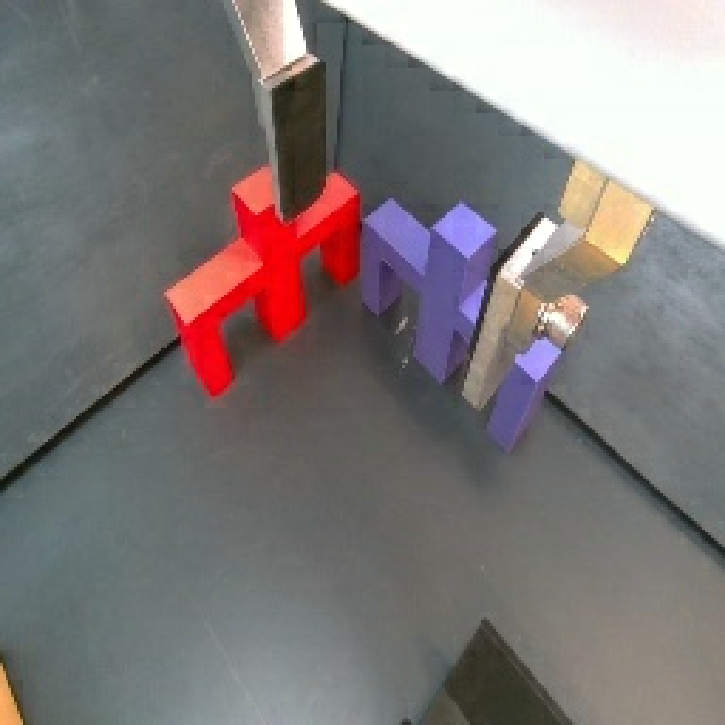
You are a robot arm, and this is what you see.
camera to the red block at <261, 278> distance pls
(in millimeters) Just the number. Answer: 325
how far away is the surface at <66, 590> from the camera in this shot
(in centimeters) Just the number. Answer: 28.1
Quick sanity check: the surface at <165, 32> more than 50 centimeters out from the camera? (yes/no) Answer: no
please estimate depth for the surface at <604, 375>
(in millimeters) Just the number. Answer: 325
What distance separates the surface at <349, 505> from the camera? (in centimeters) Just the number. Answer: 30.8
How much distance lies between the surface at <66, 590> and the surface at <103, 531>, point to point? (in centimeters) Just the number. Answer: 3.3
